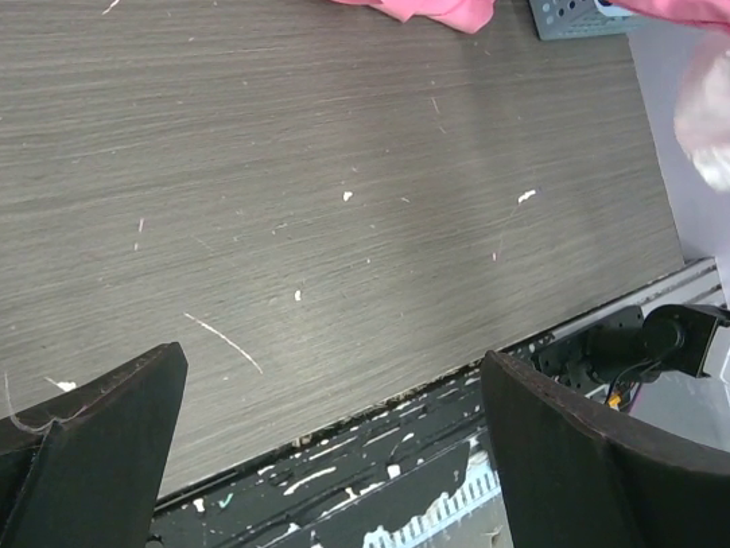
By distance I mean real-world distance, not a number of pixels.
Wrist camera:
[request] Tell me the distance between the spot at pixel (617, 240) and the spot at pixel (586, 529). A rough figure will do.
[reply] It's about 26 in.
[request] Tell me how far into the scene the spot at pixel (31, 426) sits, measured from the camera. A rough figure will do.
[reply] Estimated at 3 in.
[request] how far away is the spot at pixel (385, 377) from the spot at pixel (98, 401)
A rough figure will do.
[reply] Looks like 16 in.
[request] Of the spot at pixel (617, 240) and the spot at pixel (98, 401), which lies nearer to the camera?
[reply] The spot at pixel (98, 401).
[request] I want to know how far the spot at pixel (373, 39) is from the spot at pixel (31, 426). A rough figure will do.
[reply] It's about 20 in.
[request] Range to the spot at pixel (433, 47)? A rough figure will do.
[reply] It's roughly 22 in from the lens.
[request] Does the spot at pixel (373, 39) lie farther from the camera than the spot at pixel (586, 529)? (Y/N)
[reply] Y.
